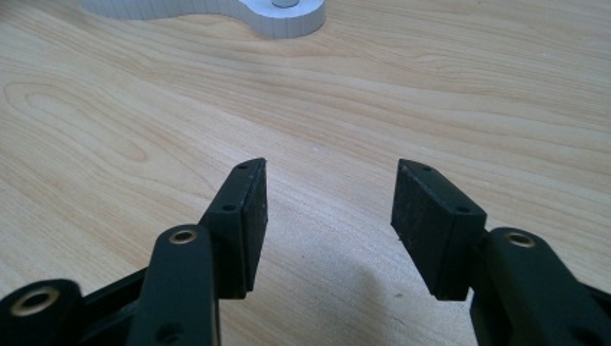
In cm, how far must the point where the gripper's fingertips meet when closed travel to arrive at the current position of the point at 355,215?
3.2

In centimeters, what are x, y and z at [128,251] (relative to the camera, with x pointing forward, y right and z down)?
(12.9, -7.3, 3.3)

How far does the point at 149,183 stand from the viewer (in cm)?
15.0

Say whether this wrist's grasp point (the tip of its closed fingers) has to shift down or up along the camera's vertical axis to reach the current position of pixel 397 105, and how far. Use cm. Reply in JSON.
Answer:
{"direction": "up", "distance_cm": 4.5}

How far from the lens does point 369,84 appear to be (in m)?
0.19

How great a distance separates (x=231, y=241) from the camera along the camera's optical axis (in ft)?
0.24

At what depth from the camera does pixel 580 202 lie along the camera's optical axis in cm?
14.1

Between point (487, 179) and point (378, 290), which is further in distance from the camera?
point (487, 179)

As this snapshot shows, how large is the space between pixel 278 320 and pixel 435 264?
0.207 feet

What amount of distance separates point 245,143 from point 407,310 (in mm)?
108

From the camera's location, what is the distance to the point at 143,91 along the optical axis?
0.19 metres

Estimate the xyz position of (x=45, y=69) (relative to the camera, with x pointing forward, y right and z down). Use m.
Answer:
(0.208, -0.174, -0.069)

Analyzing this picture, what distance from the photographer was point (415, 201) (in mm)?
87

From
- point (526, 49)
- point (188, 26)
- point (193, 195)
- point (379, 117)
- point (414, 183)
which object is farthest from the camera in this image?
point (188, 26)

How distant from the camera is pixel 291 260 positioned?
0.414ft

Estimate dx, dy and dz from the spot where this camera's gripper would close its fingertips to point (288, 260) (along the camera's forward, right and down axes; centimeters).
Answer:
(1.4, -1.5, 2.9)

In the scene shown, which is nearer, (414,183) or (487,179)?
(414,183)

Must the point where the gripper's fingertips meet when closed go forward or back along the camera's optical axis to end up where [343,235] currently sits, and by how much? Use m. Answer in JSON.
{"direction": "forward", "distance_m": 0.020}

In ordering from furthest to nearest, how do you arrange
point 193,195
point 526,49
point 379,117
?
point 526,49
point 379,117
point 193,195

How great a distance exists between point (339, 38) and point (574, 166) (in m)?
0.16

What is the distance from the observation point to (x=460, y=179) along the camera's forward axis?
0.15 m

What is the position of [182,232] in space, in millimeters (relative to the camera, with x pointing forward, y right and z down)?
(69, -27, 13)

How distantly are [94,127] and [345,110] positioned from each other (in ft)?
0.46

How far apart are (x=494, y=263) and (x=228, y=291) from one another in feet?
0.20

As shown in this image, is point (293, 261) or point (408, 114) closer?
point (293, 261)

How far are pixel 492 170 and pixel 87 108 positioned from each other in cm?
22.5

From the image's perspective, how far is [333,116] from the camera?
176 mm
